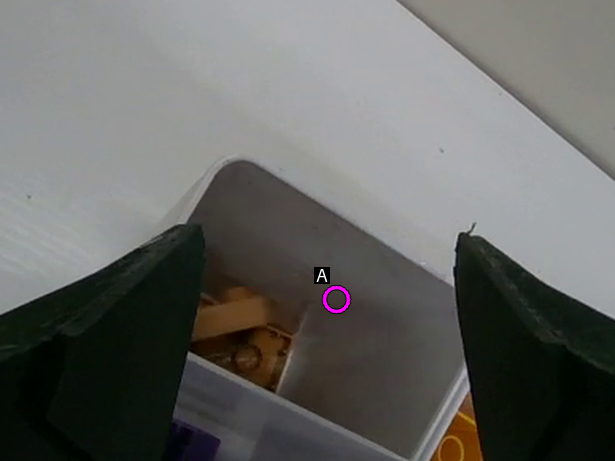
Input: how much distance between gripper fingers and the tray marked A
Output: 8.1 cm
